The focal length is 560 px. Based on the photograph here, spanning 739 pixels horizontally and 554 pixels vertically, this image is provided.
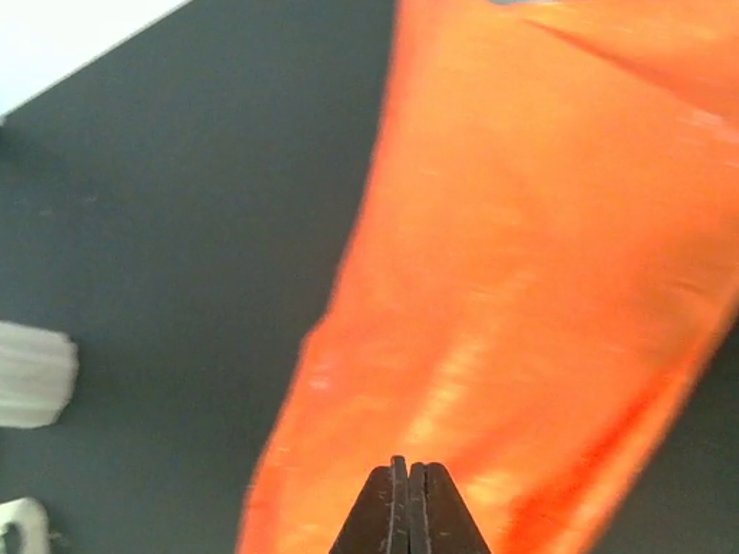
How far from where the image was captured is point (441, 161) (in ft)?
0.65

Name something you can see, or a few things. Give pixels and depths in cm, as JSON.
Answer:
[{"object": "vase", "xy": [3, 369], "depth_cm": 43.2}, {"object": "orange paper", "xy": [541, 283], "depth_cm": 16.3}]

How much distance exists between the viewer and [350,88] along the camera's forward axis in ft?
1.24

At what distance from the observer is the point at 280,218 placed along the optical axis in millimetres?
381

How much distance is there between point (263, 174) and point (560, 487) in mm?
303

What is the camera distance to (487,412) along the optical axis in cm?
17.1

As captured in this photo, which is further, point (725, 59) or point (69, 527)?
point (69, 527)

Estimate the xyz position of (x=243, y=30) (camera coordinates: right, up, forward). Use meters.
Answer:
(-0.104, 0.204, 0.477)

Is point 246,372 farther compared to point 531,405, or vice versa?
point 246,372

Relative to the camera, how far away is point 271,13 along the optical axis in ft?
1.50

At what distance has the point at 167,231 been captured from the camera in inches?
17.95

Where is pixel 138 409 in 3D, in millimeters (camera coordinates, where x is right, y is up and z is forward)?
(-169, -97, 412)

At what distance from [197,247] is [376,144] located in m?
0.16

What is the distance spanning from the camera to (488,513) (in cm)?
17.5

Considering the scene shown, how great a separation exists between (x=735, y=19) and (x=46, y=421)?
0.52 metres

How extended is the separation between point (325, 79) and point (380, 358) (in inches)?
9.72

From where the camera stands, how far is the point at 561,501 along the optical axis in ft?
0.57

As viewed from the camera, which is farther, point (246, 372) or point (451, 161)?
point (246, 372)
